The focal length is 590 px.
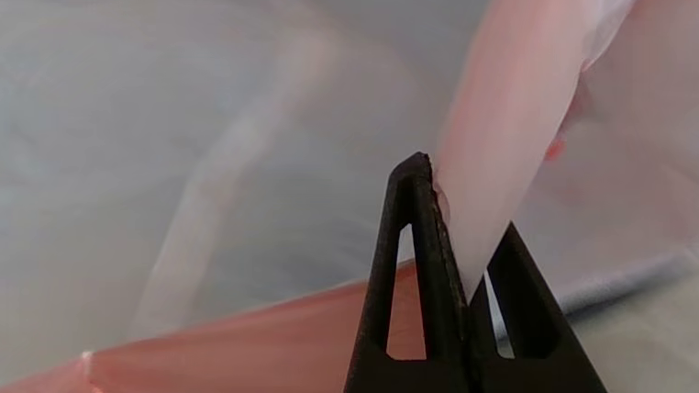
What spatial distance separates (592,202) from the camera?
50.0cm

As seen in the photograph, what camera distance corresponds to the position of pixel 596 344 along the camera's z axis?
0.568 meters

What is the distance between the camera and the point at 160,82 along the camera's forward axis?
1.643ft

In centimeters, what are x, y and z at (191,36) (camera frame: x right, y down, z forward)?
(-12.4, -12.6, 47.5)

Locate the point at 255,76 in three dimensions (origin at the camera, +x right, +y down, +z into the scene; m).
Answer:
(-0.076, -0.097, 0.487)

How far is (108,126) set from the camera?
52.5cm

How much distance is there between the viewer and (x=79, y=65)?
51.0cm

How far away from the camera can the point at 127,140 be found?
52.9 centimetres

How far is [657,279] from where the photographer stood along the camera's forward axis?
0.534m

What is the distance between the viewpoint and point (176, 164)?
1.745ft

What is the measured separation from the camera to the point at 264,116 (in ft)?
1.650

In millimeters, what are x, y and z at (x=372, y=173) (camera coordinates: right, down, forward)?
(19, -19, 488)
